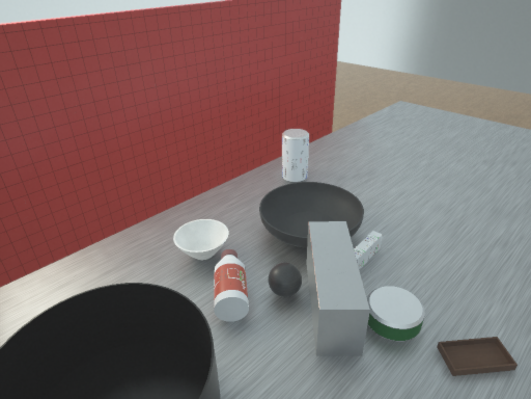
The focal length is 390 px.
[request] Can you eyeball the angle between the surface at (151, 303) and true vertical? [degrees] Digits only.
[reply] 0
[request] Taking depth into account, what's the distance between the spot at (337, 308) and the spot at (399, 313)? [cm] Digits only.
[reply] 12.7
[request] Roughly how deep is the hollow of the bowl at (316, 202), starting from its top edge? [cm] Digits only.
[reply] 5.0
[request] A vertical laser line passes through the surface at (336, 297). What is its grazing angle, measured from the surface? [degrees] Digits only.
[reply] 90
